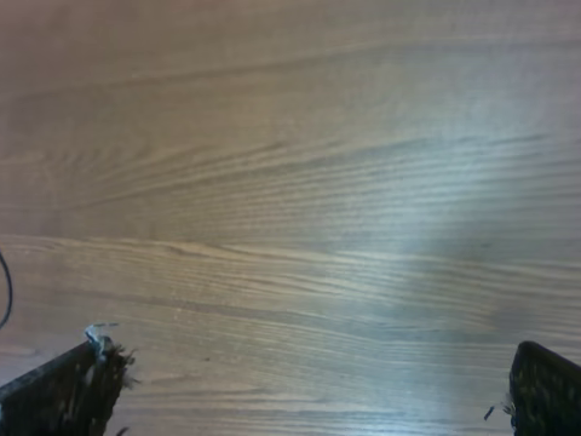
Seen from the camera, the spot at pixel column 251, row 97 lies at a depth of 46 cm.
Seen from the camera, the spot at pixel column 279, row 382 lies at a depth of 45 cm.
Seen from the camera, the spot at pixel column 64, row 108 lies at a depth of 58 cm.
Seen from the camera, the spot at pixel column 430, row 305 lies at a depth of 39 cm.
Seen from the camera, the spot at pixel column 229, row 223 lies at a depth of 47 cm.
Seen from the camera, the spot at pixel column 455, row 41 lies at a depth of 38 cm.
